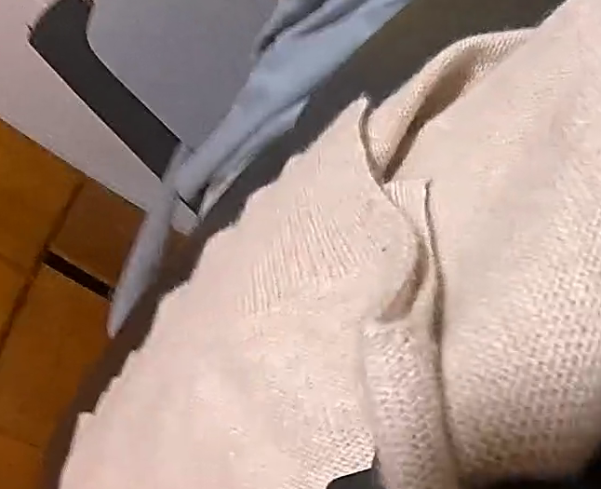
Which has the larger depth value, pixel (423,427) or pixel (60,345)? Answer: Ranking pixel (423,427) and pixel (60,345) by depth, the farther comes out as pixel (60,345).
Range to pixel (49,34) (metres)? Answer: The depth of pixel (49,34) is 1.20 m.
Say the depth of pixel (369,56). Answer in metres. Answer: Pixel (369,56) has a depth from the camera of 0.39 m.
